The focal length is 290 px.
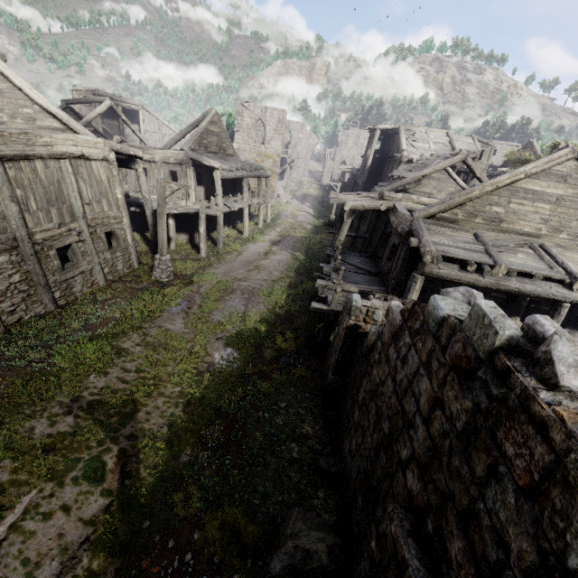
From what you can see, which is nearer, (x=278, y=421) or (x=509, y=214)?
(x=278, y=421)

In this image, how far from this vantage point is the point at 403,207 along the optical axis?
553 inches

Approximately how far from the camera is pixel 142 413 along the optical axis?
716cm

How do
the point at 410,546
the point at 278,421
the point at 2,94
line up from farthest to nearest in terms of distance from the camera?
the point at 2,94
the point at 278,421
the point at 410,546

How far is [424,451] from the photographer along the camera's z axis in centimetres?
330

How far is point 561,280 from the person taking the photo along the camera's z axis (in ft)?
29.6

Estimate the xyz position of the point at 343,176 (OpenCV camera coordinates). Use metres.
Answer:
(12.23, -25.17, 64.69)

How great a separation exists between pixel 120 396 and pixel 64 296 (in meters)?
6.18

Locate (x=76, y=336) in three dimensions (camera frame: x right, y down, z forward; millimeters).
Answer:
(-7049, 1571, 9578)

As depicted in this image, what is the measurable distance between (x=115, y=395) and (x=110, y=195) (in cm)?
920

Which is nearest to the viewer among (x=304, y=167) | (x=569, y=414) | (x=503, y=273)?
(x=569, y=414)

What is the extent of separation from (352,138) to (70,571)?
6433cm

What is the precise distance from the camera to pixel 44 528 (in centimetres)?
487

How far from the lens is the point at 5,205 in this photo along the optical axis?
28.8 feet

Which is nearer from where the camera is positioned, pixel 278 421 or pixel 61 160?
pixel 278 421

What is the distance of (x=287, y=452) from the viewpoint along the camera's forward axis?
22.9ft

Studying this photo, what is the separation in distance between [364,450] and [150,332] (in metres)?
7.96

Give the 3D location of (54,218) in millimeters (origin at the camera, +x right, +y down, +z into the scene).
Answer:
(-8470, -2562, 10445)

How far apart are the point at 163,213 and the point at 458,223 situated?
40.6 feet

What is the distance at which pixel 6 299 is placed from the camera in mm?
9156

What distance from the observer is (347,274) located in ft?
44.1

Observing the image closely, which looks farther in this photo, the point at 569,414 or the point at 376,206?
the point at 376,206

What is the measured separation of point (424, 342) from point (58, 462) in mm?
7312
